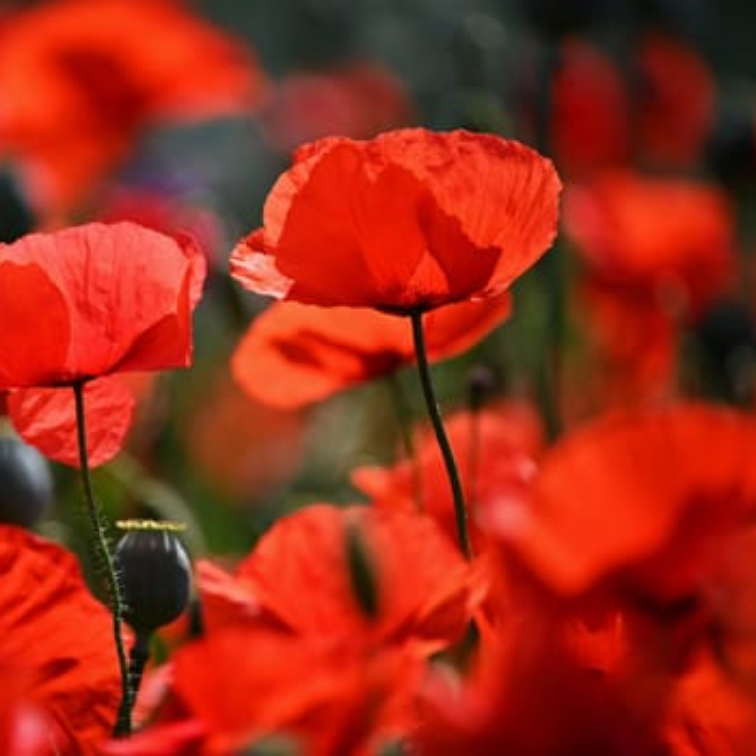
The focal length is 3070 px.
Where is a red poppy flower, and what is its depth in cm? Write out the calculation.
Location: (400, 221)
Opposite edges: (236, 247), (556, 199)
Size in the image = √((556 - 236)² + (247 - 199)²) = 324 px
Real size ≈ 7.9 cm
Distance = focal length · real size / size in the image = 3070 · 7.9 / 324 = 74.9 cm
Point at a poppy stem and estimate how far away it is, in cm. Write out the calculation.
Location: (106, 567)
Opposite edges: (76, 385), (128, 731)
Size in the image = √((128 - 76)² + (731 - 385)²) = 350 px
Real size ≈ 8.5 cm
Distance = focal length · real size / size in the image = 3070 · 8.5 / 350 = 74.6 cm
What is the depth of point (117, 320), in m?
0.760
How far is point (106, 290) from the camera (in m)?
0.755
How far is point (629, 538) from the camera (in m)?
0.607
